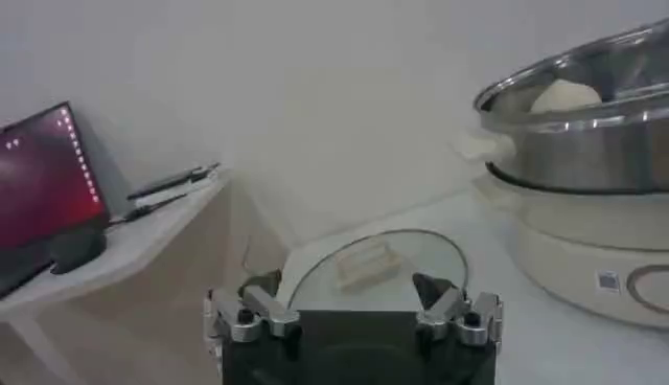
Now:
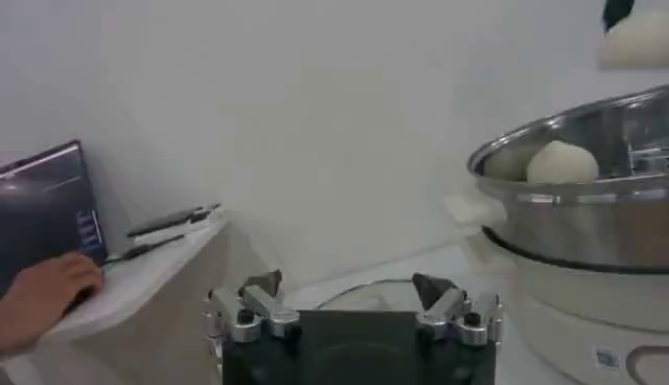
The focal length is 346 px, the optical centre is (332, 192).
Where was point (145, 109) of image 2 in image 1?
[135, 66]
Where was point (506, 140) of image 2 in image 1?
[512, 81]
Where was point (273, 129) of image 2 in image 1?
[269, 83]
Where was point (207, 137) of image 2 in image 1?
[201, 94]
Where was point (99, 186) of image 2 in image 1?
[94, 150]
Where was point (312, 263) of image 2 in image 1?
[313, 218]
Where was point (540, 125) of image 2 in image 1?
[548, 64]
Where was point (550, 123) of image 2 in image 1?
[557, 62]
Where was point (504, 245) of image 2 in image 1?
[510, 180]
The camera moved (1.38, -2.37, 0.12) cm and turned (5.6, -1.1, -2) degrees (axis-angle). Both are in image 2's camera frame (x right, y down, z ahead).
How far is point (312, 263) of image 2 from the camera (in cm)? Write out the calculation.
Match in image 1: (313, 218)
Lens distortion: small
With the camera's turn undone = (313, 218) rotated by (-5.6, 1.1, 2) degrees = (318, 252)
Shift in y = 252 - 263 = -11 px
Pixels from centre = 252 - 192 = 60 px
Depth = (focal length * move down - pixels from centre * move ahead) / shift = (346 * (-2.37) - 60 * 0.12) / (-11) = (-820.02 - 7.2) / (-11) = -827.22 / (-11) = 75.2 cm
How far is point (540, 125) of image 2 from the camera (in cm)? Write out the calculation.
Match in image 1: (548, 64)
Lens distortion: small
With the camera's turn undone = (548, 64) rotated by (-5.6, 1.1, 2) degrees = (554, 107)
Shift in y = 107 - 125 = -18 px
Pixels from centre = 107 - 192 = -85 px
Depth = (focal length * move down - pixels from centre * move ahead) / shift = (346 * (-2.37) - (-85) * 0.12) / (-18) = (-820.02 - (-10.2)) / (-18) = -809.82 / (-18) = 45.0 cm
